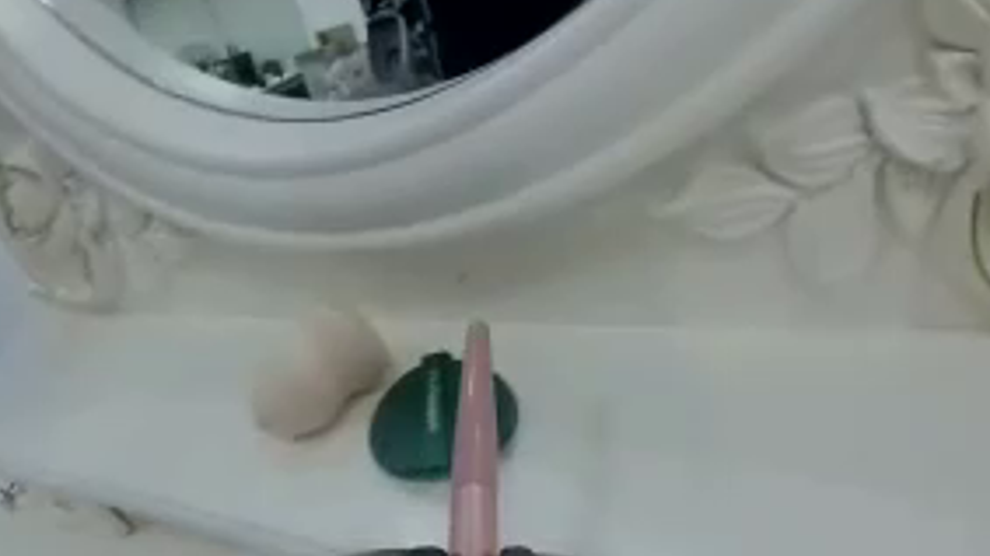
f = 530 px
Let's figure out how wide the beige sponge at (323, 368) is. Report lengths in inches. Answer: 1.3 inches.
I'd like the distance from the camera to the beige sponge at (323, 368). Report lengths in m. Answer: 0.191 metres.
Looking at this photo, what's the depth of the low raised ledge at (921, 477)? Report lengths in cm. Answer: 12.6 centimetres.
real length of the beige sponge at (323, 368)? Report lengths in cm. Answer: 5.7 centimetres.
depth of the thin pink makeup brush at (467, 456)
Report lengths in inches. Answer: 5.0 inches.
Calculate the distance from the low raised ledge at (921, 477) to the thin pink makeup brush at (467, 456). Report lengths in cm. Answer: 13.6 centimetres.
